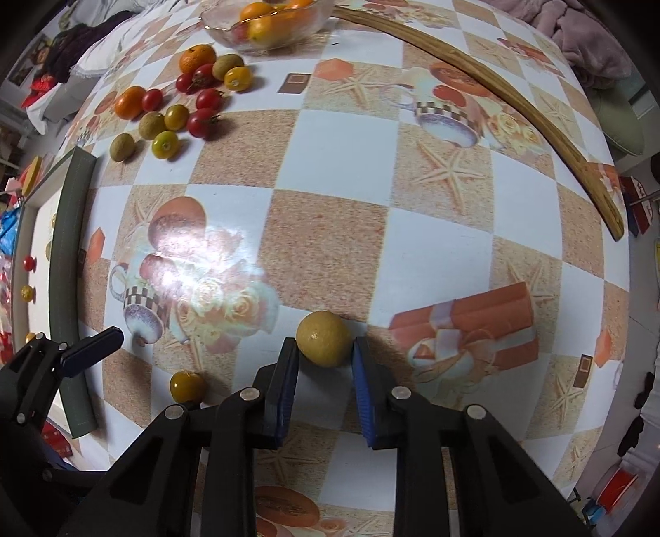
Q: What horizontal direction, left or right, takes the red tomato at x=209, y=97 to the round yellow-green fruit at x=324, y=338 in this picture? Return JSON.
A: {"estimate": "right"}
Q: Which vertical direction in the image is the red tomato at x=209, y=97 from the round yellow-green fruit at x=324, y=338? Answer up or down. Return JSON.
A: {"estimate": "up"}
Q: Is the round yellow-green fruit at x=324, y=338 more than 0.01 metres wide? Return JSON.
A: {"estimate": true}
